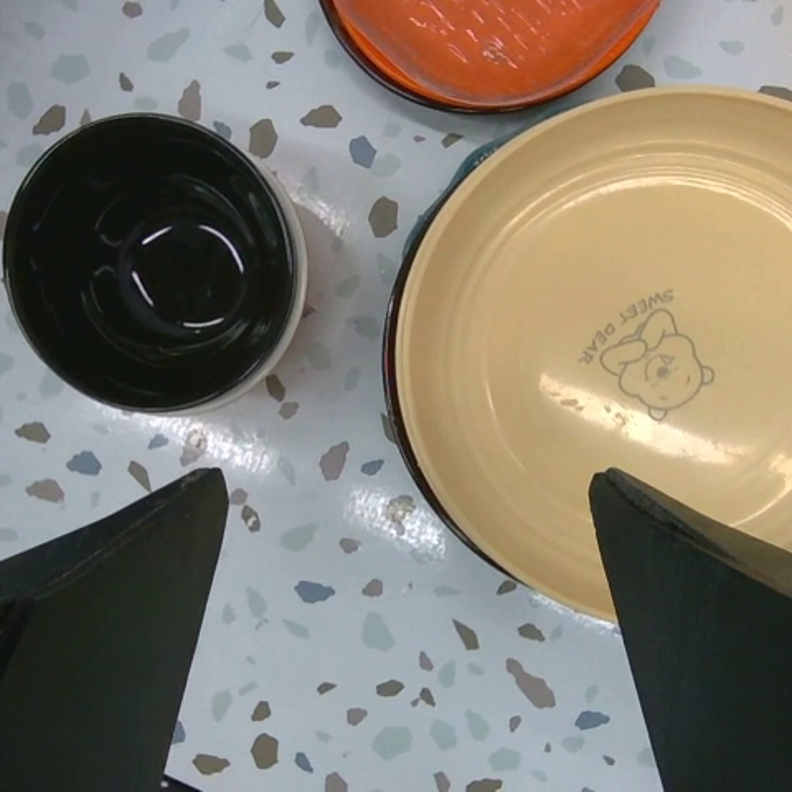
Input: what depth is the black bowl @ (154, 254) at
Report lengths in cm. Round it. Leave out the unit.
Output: 29
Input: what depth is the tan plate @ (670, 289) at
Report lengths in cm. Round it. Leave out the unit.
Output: 25
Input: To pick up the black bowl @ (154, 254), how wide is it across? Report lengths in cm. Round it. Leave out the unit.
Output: 11
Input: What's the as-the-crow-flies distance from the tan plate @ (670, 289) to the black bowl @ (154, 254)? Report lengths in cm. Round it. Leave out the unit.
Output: 22
